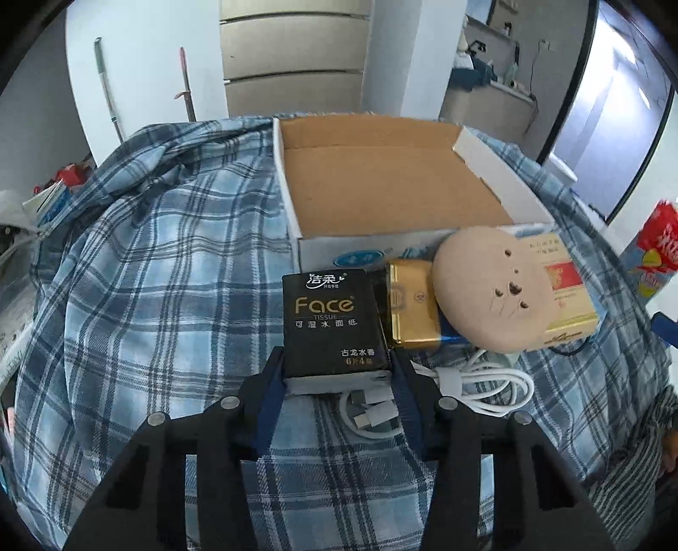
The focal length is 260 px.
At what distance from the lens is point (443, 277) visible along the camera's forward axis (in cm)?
13.1

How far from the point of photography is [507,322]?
11.6 centimetres

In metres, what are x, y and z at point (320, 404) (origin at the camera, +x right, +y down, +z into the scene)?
(-0.009, 0.059, 0.121)

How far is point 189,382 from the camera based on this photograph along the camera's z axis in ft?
0.408

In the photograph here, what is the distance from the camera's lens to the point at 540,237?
0.541 feet

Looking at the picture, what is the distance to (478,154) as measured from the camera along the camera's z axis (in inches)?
10.38

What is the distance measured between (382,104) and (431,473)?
4.998 feet

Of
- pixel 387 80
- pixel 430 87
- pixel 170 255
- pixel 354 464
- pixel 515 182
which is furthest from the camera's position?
pixel 387 80

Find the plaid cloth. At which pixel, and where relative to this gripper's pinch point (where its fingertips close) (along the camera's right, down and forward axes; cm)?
(160,271), offset (-13.7, -4.6, 3.6)

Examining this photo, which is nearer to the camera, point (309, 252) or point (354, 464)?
point (354, 464)

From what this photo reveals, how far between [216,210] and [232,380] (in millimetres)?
150

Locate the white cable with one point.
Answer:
[486,376]

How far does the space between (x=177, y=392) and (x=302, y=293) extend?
95mm

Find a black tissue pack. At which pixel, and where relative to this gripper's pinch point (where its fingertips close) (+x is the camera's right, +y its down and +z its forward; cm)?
(332, 322), offset (-0.3, -1.7, -0.7)

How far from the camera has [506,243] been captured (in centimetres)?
13.9

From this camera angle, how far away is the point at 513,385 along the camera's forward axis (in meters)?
0.135

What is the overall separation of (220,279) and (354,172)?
0.167 meters

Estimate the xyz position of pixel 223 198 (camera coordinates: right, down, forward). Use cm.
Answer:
(-10.7, -8.0, 21.5)

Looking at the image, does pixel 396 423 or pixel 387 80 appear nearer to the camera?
pixel 396 423

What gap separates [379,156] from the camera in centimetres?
26.8

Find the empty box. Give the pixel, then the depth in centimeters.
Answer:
[380,185], 23.7 centimeters
